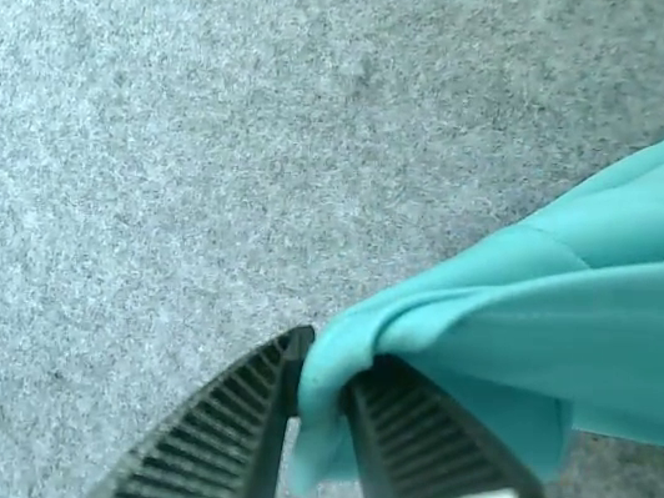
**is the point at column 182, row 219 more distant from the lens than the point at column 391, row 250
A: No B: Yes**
B: Yes

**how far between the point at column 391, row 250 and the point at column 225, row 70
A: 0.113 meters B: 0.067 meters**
A: 0.113 meters

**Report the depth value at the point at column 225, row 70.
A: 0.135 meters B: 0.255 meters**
B: 0.255 meters

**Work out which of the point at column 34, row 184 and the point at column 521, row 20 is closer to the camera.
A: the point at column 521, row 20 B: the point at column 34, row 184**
A: the point at column 521, row 20

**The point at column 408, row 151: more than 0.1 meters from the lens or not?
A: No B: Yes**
B: Yes

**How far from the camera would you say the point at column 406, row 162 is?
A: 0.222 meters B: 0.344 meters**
A: 0.222 meters

